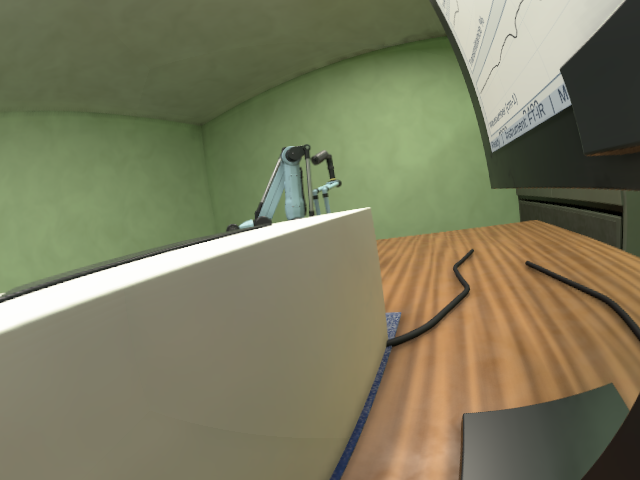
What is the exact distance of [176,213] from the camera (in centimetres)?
349.8

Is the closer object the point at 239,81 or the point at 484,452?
the point at 484,452

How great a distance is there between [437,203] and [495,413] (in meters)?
2.878

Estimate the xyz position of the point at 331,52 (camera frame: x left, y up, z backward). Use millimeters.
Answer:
(-146, 2381, -2590)

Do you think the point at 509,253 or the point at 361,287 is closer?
the point at 361,287

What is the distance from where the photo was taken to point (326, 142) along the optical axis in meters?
3.148

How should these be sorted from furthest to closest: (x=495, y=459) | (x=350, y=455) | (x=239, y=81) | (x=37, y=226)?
(x=239, y=81)
(x=37, y=226)
(x=350, y=455)
(x=495, y=459)

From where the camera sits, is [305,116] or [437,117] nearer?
[437,117]

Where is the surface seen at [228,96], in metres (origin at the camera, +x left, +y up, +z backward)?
(1.388, 2.177, -3.229)

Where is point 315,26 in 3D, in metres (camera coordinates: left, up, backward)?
(0.048, 2.275, -2.014)

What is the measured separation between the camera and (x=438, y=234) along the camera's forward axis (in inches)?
56.83

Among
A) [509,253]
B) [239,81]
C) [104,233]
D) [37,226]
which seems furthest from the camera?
[239,81]

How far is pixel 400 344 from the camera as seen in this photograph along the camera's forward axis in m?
0.431

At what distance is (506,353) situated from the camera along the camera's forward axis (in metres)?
0.303

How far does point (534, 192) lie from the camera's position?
1.412m

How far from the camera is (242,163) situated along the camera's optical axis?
3.756m

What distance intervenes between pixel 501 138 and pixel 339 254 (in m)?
0.276

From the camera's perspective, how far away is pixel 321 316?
8.12 inches

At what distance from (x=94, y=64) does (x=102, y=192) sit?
1628 millimetres

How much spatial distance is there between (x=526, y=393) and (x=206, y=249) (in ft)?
1.317

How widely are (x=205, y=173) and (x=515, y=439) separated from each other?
4.766m

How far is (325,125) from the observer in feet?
10.188

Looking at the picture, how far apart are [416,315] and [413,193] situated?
2575mm
